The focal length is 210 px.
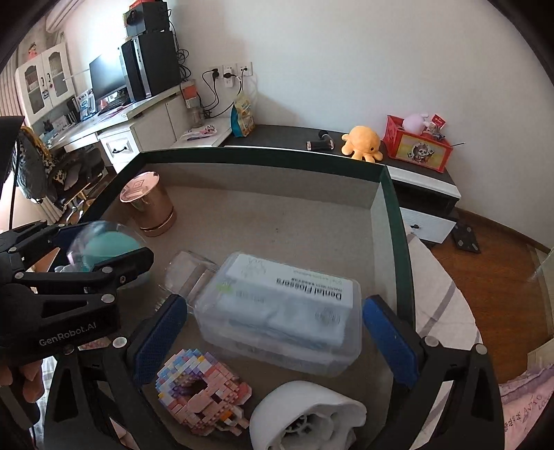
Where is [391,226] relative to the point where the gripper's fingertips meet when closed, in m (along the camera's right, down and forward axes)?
(0.086, -0.044, 0.011)

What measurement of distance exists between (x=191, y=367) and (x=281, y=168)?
0.18 metres

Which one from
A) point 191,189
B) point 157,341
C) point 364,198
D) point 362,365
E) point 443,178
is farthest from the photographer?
point 443,178

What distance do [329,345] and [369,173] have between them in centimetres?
15.3

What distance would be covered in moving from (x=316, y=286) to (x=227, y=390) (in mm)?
84

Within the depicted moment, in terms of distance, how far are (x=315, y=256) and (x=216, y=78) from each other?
1.24 meters

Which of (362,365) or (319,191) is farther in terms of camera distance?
(319,191)

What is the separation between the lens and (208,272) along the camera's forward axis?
0.466ft

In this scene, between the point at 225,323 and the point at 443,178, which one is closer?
the point at 225,323

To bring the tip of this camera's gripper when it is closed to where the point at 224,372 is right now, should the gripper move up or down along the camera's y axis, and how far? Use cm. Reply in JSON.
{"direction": "down", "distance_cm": 4.3}

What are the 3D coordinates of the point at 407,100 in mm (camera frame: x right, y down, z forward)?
(707, -718, 781)

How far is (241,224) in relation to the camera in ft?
0.68

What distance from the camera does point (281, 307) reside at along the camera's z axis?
0.384ft

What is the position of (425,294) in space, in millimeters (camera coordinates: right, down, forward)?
(132, 50, 147)

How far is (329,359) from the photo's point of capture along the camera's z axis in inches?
3.88

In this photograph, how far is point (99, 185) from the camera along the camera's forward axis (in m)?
1.45

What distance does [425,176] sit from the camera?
789mm

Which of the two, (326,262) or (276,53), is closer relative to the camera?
(326,262)

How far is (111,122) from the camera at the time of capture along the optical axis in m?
0.68

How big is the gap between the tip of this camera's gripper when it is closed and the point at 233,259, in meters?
0.04

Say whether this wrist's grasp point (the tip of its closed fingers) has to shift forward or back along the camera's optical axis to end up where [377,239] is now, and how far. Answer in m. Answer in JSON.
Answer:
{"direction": "forward", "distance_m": 0.042}

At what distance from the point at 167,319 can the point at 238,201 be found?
0.530 ft

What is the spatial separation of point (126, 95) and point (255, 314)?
1656mm

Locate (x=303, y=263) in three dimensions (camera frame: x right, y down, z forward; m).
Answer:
(0.025, 0.022, 0.176)

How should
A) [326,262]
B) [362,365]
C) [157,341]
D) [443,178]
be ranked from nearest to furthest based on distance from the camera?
[157,341] < [362,365] < [326,262] < [443,178]

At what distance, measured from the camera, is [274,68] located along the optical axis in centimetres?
85.5

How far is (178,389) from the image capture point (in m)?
0.10
